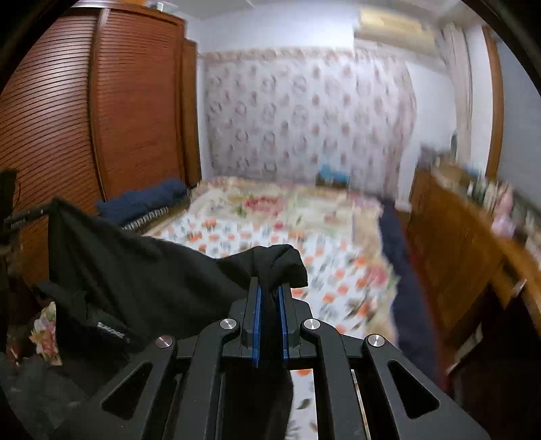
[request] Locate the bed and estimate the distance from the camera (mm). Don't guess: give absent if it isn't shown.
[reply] (271, 233), 602 mm
